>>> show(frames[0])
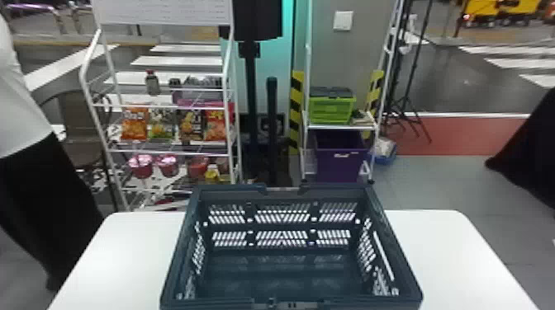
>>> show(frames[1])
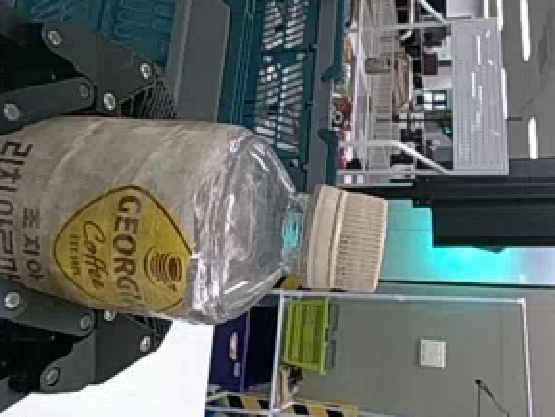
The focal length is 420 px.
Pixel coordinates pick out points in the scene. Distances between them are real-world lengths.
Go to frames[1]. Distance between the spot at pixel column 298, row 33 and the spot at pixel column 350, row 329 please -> 1.84 meters
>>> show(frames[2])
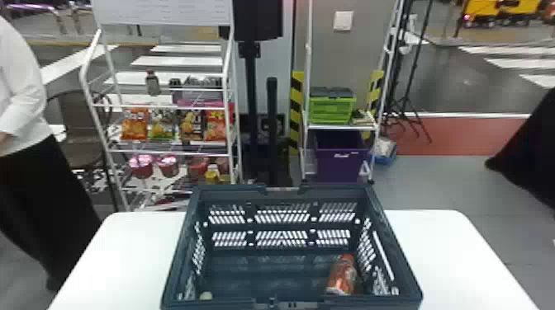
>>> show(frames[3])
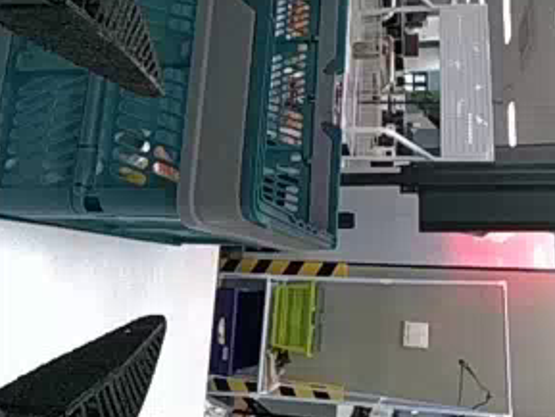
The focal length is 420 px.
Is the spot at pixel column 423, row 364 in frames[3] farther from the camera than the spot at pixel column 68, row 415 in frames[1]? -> yes
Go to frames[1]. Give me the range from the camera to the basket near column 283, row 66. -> 0.64 meters
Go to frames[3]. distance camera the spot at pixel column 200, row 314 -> 0.74 meters
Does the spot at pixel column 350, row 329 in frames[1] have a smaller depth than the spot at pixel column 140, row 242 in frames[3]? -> no
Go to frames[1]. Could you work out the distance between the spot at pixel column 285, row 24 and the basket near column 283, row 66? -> 0.07 meters
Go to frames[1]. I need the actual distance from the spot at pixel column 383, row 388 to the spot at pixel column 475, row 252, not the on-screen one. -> 0.85 meters
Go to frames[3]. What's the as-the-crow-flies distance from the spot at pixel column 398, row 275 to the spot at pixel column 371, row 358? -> 0.45 meters
